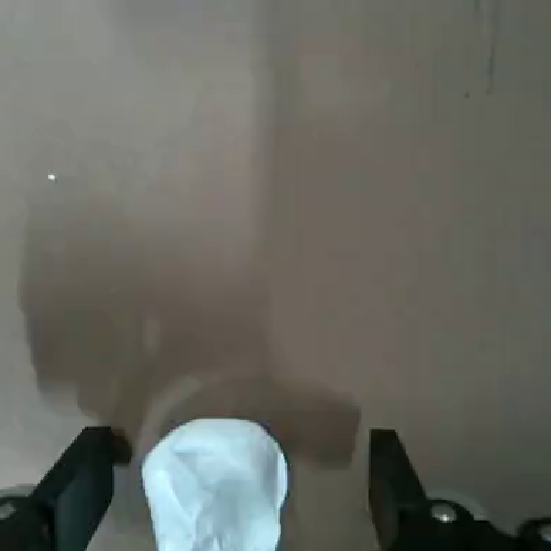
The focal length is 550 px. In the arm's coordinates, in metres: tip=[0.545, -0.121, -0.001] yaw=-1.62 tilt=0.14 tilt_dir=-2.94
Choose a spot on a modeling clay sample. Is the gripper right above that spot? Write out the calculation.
Modeling clay sample: at (216, 506)
Where the gripper would land: (243, 447)
Offset right in the image ≈ -0.007 m
Offset up in the image ≈ -0.008 m
Image right, in the arm's axes = (cos(yaw), sin(yaw)) = (cos(-1.62), sin(-1.62)) = (-0.049, -0.999)
Image up, in the arm's axes = (-sin(yaw), cos(yaw)) = (0.999, -0.049)
Move = offset right × image right + offset up × image up = -0.007 × (-0.049, -0.999) + (-0.008) × (0.999, -0.049) = (-0.008, 0.007) m
Target = tip + move = (0.545, -0.121) + (-0.008, 0.007) = (0.537, -0.114) m
Distance to move = √((-0.008)² + 0.007²) = 0.011 m
Lined up (within 0.02 m)? 0.011 < 0.02, so yes
